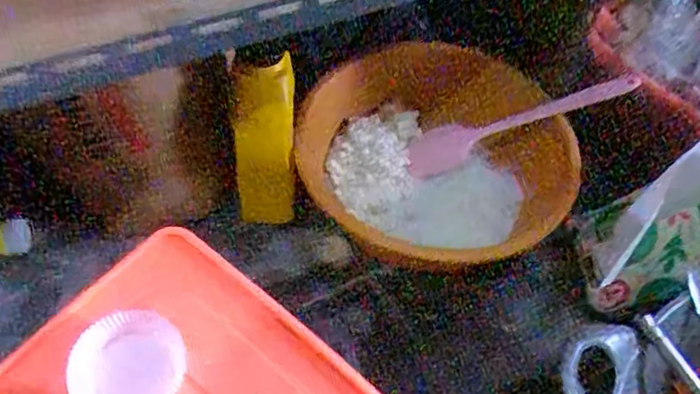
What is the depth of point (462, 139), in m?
0.709
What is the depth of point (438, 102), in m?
0.648
